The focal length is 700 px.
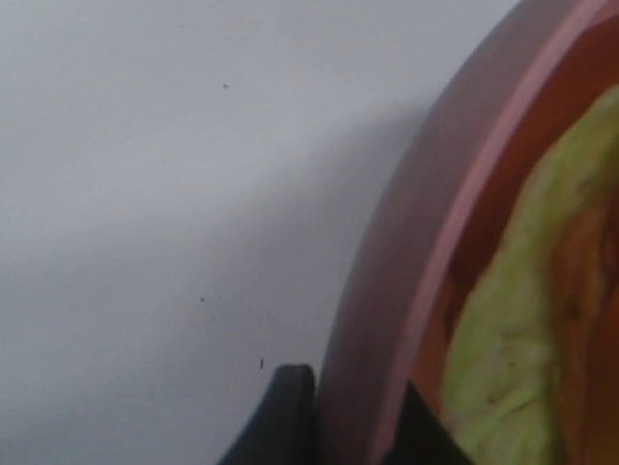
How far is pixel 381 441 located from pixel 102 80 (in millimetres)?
189

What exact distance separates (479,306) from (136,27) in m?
0.176

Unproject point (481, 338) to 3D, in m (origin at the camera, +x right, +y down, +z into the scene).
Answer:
(0.029, 0.018, 0.118)

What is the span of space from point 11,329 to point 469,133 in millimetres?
197

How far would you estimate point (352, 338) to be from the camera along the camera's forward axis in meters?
0.095

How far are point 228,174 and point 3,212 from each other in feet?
0.254

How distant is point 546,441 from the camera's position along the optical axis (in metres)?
0.122

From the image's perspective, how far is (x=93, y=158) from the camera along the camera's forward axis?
244 millimetres

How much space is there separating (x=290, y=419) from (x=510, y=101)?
51mm

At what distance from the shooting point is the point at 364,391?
3.58 inches

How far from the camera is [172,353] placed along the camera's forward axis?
10.40 inches

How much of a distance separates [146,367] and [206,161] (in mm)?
79

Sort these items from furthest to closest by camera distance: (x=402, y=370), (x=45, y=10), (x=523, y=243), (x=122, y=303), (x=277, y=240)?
(x=277, y=240)
(x=122, y=303)
(x=45, y=10)
(x=523, y=243)
(x=402, y=370)

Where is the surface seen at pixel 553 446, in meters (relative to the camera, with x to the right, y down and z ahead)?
(0.043, 0.038, 0.122)

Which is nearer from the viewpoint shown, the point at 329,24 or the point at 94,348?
the point at 94,348

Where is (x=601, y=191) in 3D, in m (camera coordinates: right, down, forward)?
(0.050, -0.007, 0.119)

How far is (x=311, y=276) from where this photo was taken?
0.936 ft

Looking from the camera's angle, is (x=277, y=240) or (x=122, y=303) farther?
(x=277, y=240)

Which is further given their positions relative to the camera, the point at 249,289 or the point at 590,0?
the point at 249,289

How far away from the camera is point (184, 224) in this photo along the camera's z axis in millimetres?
260

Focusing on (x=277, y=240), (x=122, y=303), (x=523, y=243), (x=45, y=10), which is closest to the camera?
(x=523, y=243)

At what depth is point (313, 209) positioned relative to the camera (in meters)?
0.282

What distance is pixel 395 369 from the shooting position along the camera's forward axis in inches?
3.44
